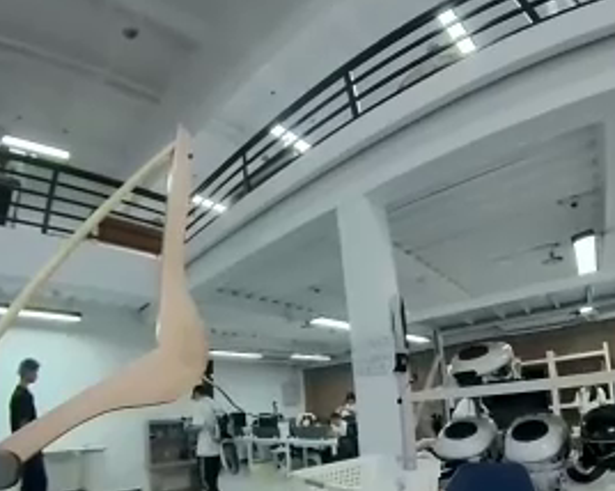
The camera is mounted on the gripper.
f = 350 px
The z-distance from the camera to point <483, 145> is 1.82 m.
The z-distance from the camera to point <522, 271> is 4.18 m.
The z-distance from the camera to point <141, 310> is 4.56 m.
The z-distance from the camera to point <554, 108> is 1.54 m.
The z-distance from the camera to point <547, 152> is 2.19 m.
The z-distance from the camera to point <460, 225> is 3.13 m.
